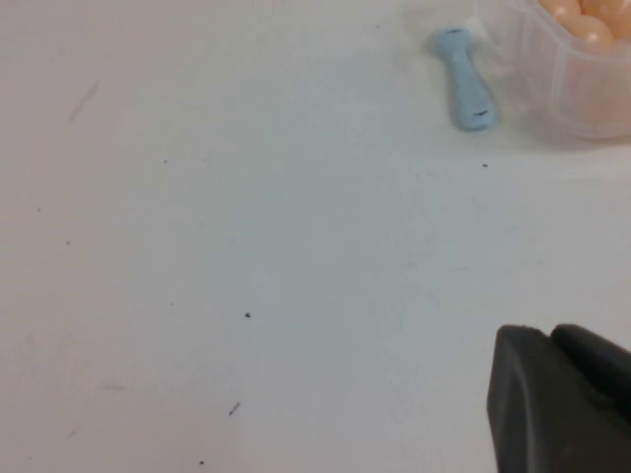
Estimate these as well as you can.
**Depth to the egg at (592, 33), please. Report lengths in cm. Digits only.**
36.3

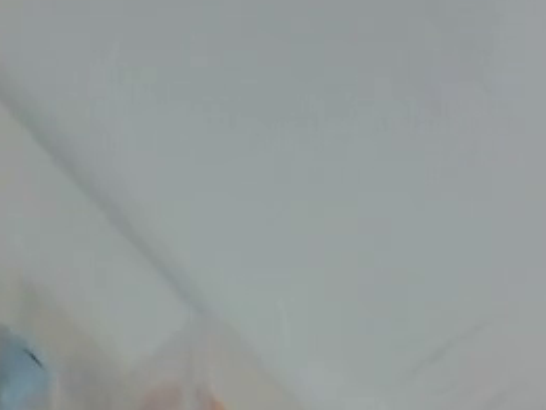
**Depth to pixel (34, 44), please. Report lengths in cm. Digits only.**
76.4

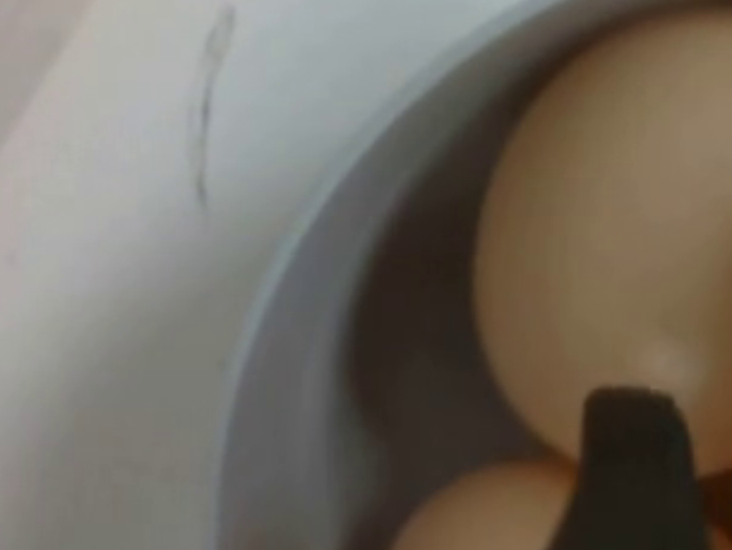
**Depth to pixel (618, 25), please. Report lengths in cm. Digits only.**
14.3

